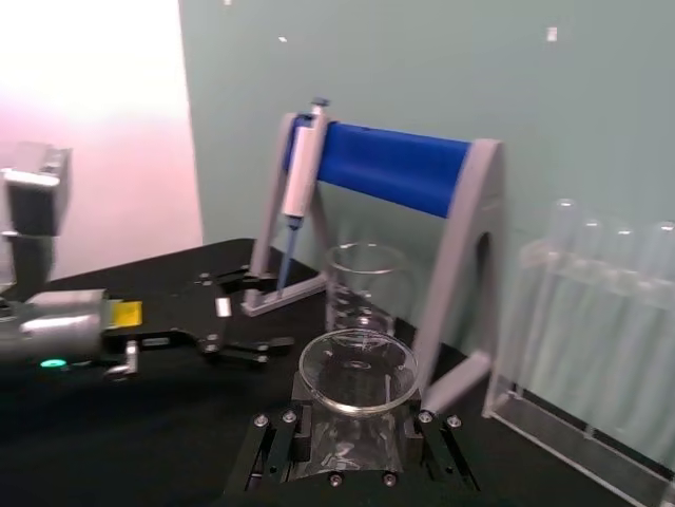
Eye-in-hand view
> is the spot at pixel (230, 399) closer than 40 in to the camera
yep
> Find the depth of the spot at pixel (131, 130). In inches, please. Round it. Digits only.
36
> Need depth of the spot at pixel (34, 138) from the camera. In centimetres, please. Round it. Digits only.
81
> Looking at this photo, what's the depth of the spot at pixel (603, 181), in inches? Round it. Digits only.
14
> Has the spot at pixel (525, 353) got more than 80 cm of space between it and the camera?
nope
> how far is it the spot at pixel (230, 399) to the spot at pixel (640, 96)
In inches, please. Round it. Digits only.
18
